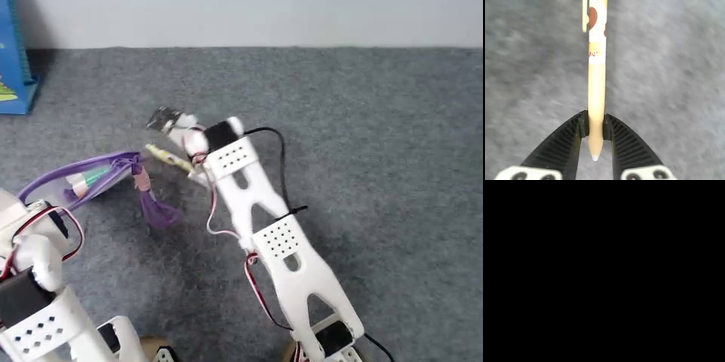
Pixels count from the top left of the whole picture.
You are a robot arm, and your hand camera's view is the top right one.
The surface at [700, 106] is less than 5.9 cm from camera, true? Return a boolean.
false
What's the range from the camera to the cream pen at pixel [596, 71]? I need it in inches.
roughly 4.4 in
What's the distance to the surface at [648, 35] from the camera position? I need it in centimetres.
roughly 12.0 cm
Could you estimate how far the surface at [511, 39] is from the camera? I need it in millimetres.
roughly 111 mm
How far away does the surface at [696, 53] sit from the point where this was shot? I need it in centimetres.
roughly 12.8 cm
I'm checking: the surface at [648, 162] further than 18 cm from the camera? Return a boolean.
false
